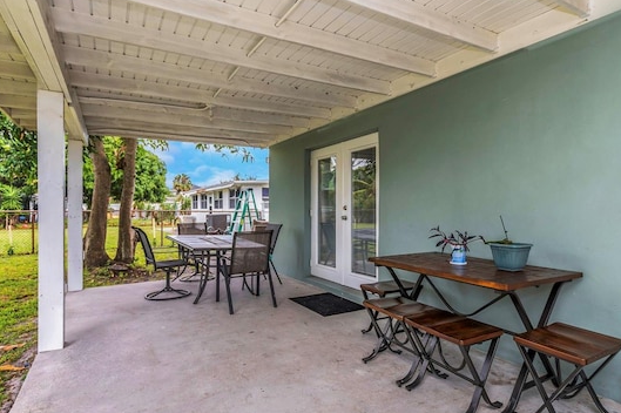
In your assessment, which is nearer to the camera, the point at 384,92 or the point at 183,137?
the point at 384,92

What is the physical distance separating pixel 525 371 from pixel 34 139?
663cm

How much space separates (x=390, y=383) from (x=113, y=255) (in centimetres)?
927

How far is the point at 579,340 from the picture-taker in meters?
1.85

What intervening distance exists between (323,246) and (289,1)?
3.73m

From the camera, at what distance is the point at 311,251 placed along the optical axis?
5730mm

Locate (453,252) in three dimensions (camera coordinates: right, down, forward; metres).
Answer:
(1.06, 0.34, 2.58)

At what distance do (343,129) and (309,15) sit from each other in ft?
7.64

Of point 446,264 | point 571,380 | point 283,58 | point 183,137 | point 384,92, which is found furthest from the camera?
point 183,137

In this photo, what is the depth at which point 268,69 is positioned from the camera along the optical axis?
125 inches

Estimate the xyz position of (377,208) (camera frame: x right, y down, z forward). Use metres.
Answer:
(0.81, 0.02, 4.24)

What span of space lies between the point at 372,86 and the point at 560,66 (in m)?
1.76

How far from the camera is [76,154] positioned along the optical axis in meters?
5.22

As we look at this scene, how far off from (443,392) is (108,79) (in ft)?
13.3

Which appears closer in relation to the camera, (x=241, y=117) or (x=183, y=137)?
(x=241, y=117)

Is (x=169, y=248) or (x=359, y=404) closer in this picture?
(x=359, y=404)

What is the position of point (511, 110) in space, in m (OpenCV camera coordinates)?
(1.56, -0.74, 2.71)

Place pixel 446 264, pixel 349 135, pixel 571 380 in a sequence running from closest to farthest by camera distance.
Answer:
pixel 571 380 < pixel 446 264 < pixel 349 135

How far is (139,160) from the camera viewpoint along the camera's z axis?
16.8 m

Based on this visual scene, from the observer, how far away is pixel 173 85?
397 cm

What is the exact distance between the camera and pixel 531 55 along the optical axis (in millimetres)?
2594

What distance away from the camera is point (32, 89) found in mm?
3891

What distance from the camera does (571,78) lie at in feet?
7.70
